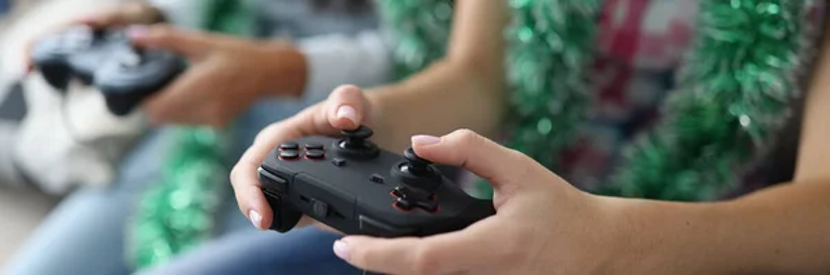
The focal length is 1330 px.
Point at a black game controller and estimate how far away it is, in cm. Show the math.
Pixel: (364, 190)
Edges: (259, 170), (494, 212)
Size in the image = sqrt((494 - 259)^2 + (212 - 170)^2) = 239 px
Actual size: about 13.5 cm
Depth = focal length * actual size / size in the image = 1330 * 13.5 / 239 = 75.1 cm
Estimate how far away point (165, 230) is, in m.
1.098
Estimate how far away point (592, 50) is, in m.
0.933
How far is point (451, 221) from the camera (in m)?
0.733
